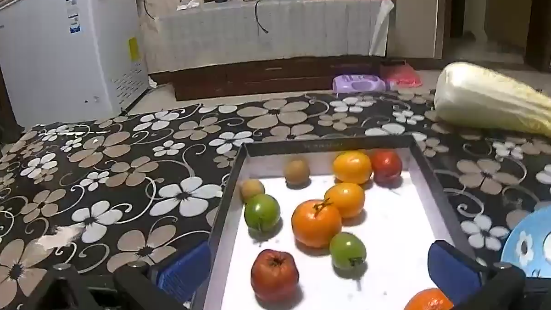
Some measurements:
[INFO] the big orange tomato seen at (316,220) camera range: 10in
